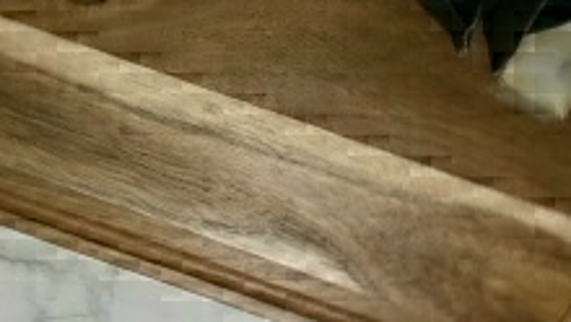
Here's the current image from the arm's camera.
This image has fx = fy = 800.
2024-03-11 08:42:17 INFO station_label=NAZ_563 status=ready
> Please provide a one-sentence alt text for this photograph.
A blurry close-up of brown wood-grained surfaces with a pale diagonal edge.
> Tell me the distance between the camera and the spot at 157,170.
about 37.7 cm
> Could you tell me how far apart the point at 81,294 and the spot at 157,170 really are?
about 7.3 cm
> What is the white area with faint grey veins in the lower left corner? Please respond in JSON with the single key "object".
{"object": "marble-patterned surface"}
> Find the depth of the point at 120,3.
about 37.8 cm
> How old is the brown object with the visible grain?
The photo cannot show its age.
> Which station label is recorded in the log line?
NAZ_563
